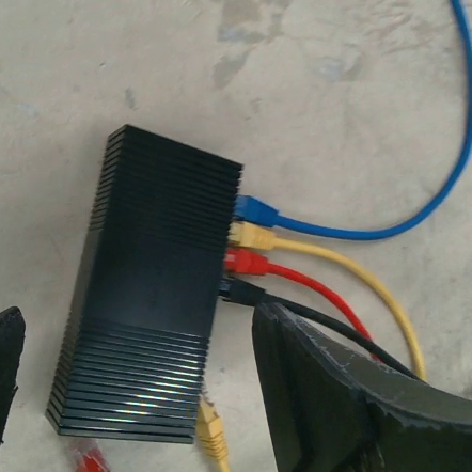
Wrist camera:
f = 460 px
Prompt: For my lab report, what is the width of the ribbed black box at column 134, row 355? (in millimeters)
Response: 67 mm

Prompt: Please estimate the real-world length of the ribbed black box at column 134, row 355, taking its longest visible dimension. (in millimeters)
Response: 137 mm

Prompt: How do the ribbed black box at column 134, row 355 and the red plug at column 244, row 263 compare, which is closer to the camera?
Response: The ribbed black box

